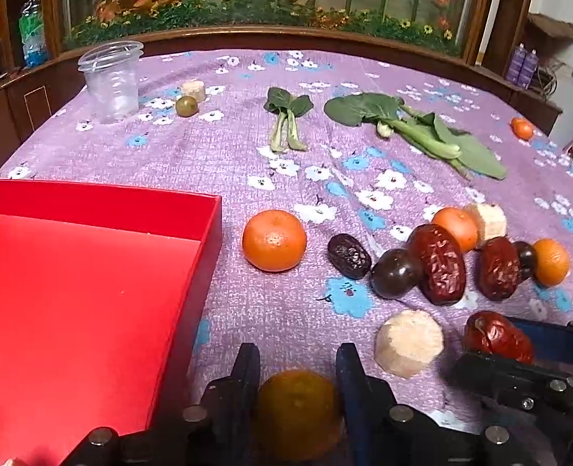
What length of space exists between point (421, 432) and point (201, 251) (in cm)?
11.1

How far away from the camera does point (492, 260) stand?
16.7cm

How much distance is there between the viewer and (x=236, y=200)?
214mm

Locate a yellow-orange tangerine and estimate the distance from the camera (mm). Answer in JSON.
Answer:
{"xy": [296, 412], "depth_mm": 92}

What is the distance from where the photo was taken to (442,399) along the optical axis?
0.401 feet

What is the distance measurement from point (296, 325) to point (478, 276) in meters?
0.127

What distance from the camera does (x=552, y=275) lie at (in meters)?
0.166

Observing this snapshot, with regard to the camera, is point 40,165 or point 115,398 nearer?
point 115,398

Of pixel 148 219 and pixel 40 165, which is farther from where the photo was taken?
pixel 40 165

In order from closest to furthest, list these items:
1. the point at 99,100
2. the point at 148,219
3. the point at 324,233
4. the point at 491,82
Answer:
the point at 148,219, the point at 324,233, the point at 99,100, the point at 491,82

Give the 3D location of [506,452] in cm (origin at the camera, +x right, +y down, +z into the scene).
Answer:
(5.2, 5.0, 4.9)

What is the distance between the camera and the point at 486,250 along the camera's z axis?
17.6 centimetres

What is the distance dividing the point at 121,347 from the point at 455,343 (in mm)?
168

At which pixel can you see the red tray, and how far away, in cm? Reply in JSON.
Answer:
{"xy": [38, 313], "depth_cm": 13.1}

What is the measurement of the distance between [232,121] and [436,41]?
1.337m

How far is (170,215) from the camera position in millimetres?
172

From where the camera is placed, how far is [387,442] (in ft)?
0.212

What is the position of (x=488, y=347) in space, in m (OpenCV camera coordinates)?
(0.085, 0.046, 0.108)

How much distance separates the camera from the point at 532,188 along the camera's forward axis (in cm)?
29.6
